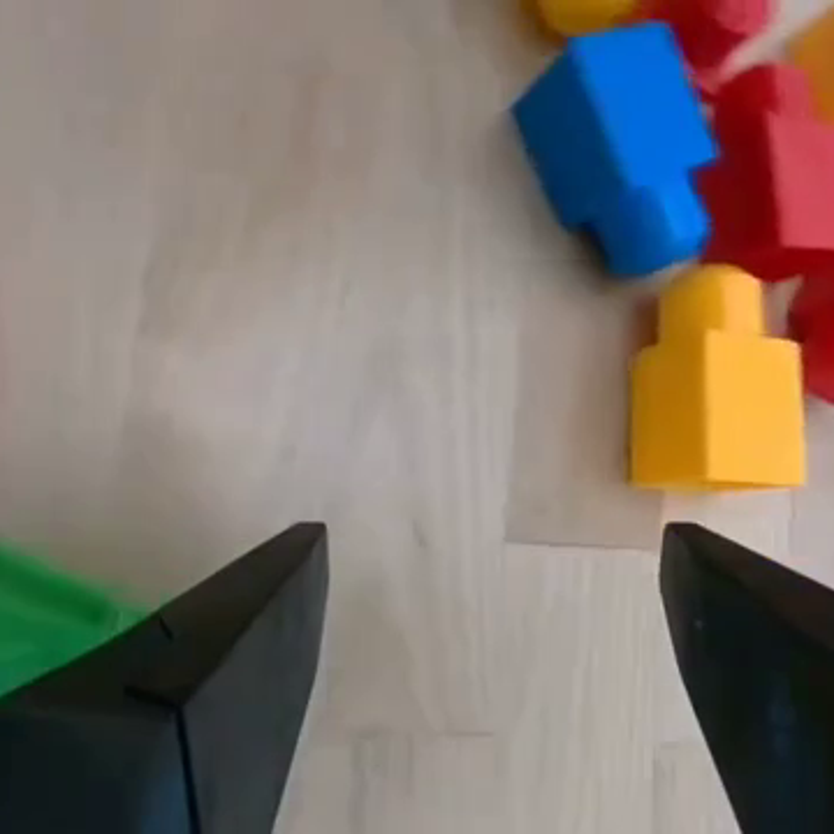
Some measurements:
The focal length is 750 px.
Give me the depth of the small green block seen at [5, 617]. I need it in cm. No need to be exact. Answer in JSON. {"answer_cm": 12}
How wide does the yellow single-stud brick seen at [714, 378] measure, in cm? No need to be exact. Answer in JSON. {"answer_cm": 4}
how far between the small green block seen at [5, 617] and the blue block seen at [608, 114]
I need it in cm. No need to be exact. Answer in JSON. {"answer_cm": 17}
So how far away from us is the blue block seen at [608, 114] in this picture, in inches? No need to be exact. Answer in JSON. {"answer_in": 7}
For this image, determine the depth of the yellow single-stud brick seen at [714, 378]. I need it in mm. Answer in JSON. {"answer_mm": 181}
